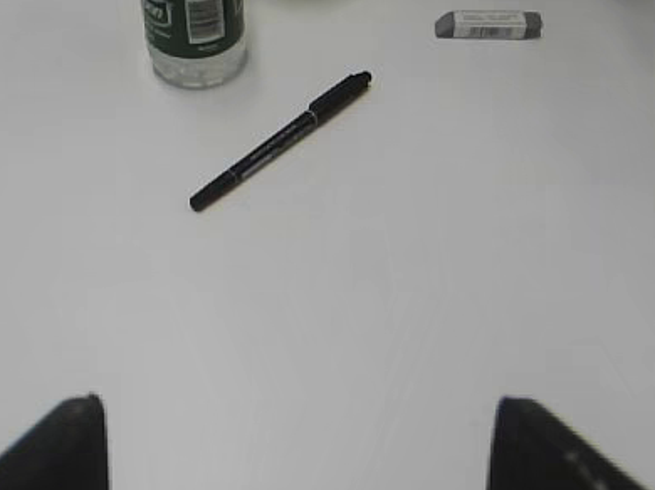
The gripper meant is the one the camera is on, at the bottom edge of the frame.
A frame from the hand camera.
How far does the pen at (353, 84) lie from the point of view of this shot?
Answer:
It's 48.8 centimeters away.
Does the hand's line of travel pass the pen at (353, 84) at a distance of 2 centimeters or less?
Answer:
nope
